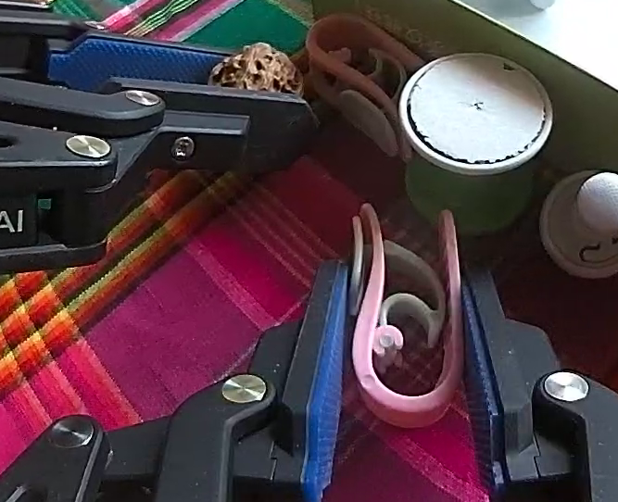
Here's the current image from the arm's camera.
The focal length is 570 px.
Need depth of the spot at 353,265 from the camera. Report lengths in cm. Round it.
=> Maybe 12 cm.
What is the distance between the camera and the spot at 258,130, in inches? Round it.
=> Depth: 5 in.
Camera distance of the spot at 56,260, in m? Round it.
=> It's about 0.08 m away.
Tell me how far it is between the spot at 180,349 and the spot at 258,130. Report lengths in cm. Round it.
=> About 5 cm.
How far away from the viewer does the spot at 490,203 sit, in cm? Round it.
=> 13 cm from the camera.
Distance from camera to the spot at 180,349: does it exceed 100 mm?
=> Yes
